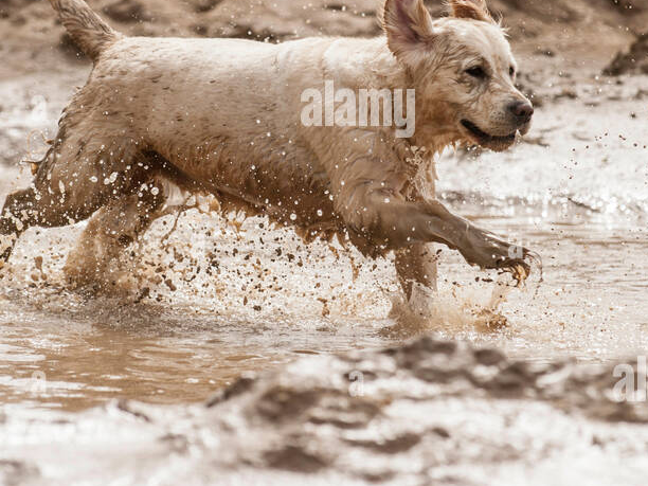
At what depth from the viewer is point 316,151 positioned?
623 cm

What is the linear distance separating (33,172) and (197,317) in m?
1.06

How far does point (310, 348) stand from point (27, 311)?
1.41 m

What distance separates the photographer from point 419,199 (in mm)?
6215

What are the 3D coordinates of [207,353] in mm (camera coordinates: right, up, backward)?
(-446, -419, -5809)

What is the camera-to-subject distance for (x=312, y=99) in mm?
6245

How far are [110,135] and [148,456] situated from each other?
128 inches

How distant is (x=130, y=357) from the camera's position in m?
5.71

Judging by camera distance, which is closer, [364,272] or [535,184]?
[364,272]

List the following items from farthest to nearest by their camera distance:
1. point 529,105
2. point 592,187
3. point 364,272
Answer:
1. point 592,187
2. point 364,272
3. point 529,105

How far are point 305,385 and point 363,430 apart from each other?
9.3 inches

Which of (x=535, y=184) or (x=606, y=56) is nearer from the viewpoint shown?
(x=535, y=184)

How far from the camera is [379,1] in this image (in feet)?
41.1

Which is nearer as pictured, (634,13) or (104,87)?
(104,87)

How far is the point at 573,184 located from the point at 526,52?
2795mm

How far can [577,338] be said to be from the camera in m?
5.99

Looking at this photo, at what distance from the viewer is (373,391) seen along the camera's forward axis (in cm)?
368

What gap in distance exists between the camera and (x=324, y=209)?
21.0ft

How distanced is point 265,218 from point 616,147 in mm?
3410

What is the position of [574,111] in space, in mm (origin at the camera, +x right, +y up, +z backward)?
(1772, 928, -10623)

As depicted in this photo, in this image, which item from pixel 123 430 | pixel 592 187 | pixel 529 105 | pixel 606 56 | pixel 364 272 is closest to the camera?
pixel 123 430

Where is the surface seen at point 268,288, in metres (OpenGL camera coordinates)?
(-0.26, -0.21, -7.01)

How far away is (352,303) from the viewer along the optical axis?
22.2ft
